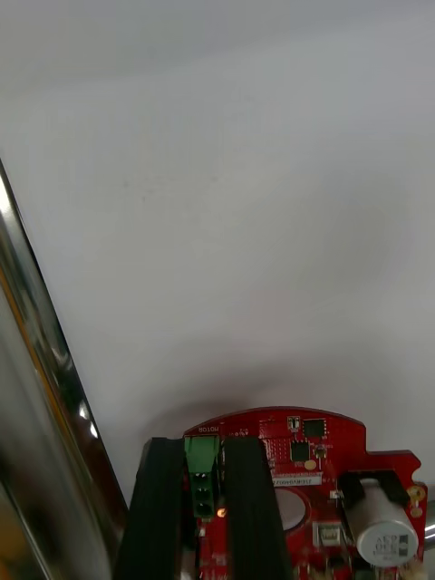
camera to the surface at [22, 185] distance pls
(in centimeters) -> Looks like 10 cm.
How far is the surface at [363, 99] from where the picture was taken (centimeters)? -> Depth: 11 cm.
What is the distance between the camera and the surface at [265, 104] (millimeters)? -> Roughly 106 mm.
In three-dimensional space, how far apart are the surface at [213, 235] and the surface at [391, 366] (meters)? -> approx 0.08 m
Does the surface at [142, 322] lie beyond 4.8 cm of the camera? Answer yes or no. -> yes
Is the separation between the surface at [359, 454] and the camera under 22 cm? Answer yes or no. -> yes
